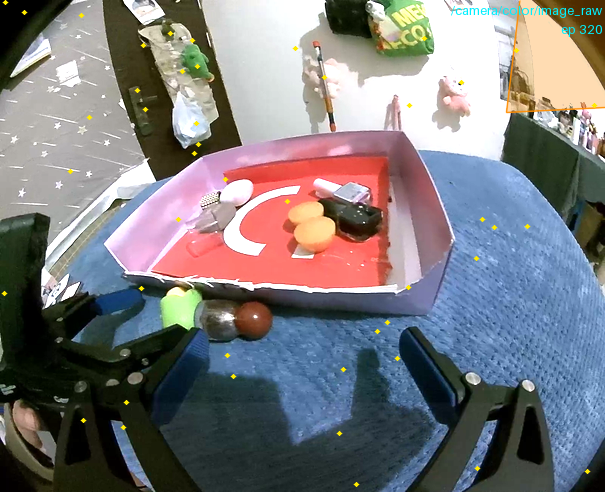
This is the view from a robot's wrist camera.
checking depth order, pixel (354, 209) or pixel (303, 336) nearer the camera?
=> pixel (303, 336)
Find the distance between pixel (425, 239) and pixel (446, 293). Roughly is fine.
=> 4 cm
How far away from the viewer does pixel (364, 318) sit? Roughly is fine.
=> 16 cm
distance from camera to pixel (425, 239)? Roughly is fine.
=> 16 cm
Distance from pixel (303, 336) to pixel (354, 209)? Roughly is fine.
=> 13 cm
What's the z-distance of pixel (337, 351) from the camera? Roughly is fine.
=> 14 cm
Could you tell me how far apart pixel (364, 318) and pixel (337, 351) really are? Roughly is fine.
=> 3 cm
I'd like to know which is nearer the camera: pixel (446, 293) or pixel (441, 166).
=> pixel (446, 293)
